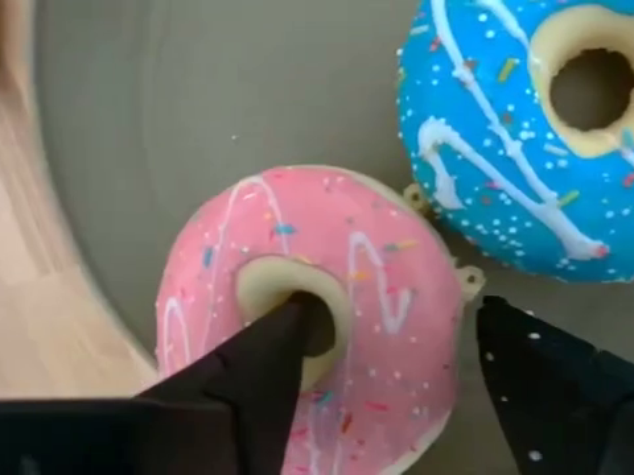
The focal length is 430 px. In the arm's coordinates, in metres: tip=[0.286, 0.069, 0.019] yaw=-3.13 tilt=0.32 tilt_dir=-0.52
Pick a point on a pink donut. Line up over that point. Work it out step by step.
Pink donut: at (381, 350)
Spot straight below the gripper: (391, 312)
Gap right in the image ≈ 0.001 m
Gap up in the image ≈ -0.002 m
Image right, in the arm's axes = (cos(yaw), sin(yaw)) = (cos(-3.13), sin(-3.13)) = (-1.000, -0.012)
Image up, in the arm's axes = (-sin(yaw), cos(yaw)) = (0.012, -1.000)
Move = gap right · image right + gap up · image up = 0.001 · (-1.000, -0.012) + (-0.002) · (0.012, -1.000) = (-0.001, 0.002) m
Target = tip + move = (0.286, 0.069) + (-0.001, 0.002) = (0.285, 0.071) m
Length of the move = √((-0.001)² + 0.002²) = 0.002 m
Lined up before moving (within 0.02 m)? 0.002 < 0.02, so yes
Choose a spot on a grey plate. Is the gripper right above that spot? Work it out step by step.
Grey plate: at (176, 119)
Spot straight below the gripper: (391, 312)
Gap right in the image ≈ -0.075 m
Gap up in the image ≈ 0.050 m
Image right, in the arm's axes = (cos(yaw), sin(yaw)) = (cos(-3.13), sin(-3.13)) = (-1.000, -0.012)
Image up, in the arm's axes = (-sin(yaw), cos(yaw)) = (0.012, -1.000)
Move = gap right · image right + gap up · image up = -0.075 · (-1.000, -0.012) + 0.050 · (0.012, -1.000) = (0.076, -0.049) m
Target = tip + move = (0.286, 0.069) + (0.076, -0.049) = (0.362, 0.020) m
Length of the move = √(0.076² + (-0.049)²) = 0.090 m
Lined up (within 0.02 m)? 0.090 ≥ 0.02, so no
